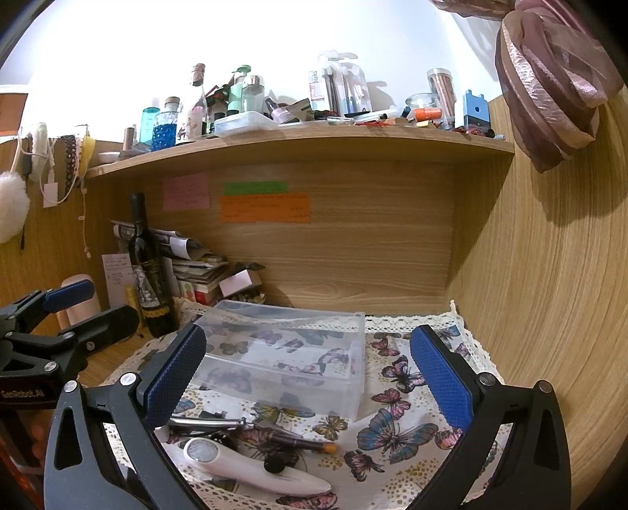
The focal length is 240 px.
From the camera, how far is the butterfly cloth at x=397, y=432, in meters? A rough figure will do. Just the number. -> 0.23
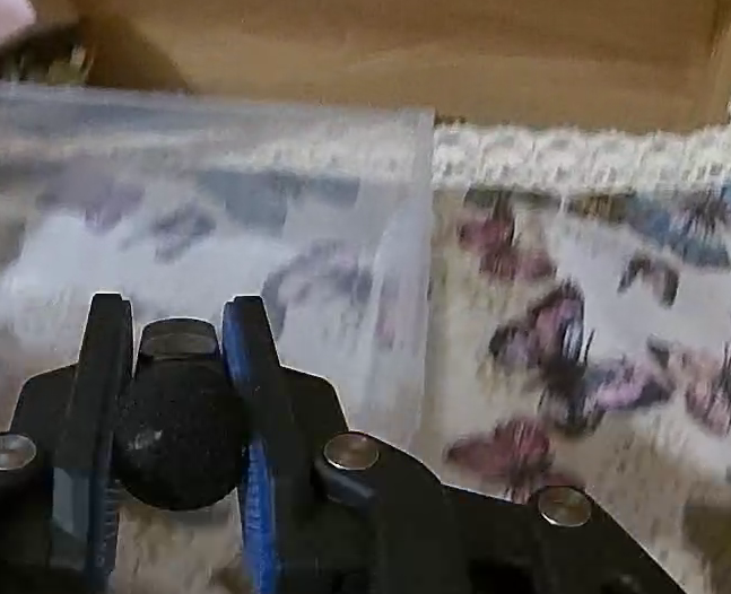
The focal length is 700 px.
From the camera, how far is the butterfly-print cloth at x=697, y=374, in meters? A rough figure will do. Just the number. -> 0.29
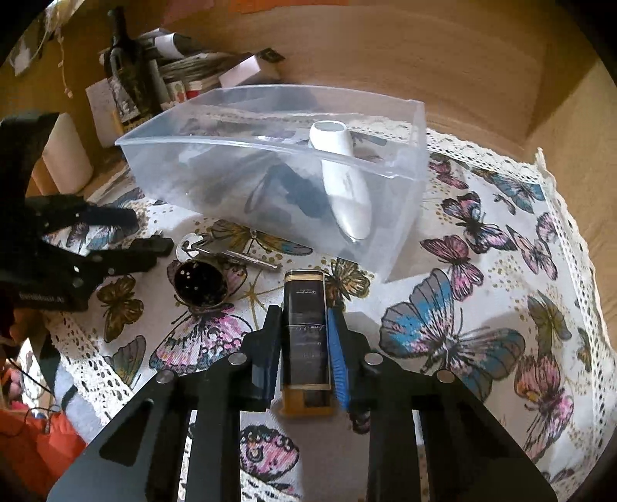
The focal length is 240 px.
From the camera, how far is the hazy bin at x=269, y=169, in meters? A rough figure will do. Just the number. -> 0.12
